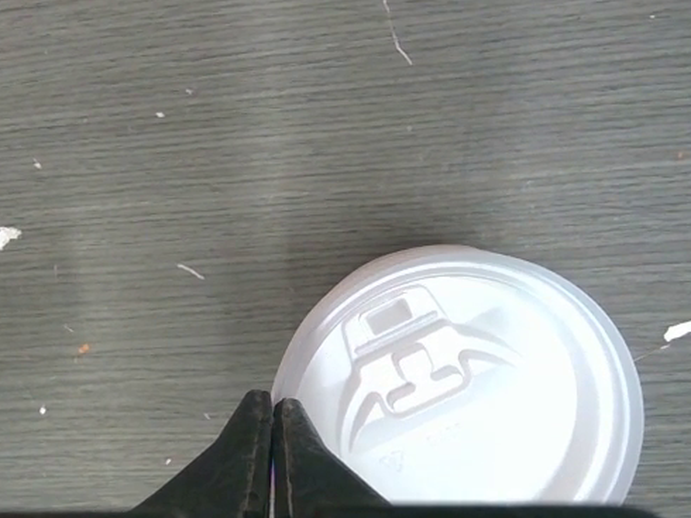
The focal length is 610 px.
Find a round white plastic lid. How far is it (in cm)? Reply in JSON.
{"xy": [460, 371], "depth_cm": 16.6}
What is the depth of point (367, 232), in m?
0.197
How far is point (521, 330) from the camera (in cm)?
16.1
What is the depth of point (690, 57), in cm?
17.7
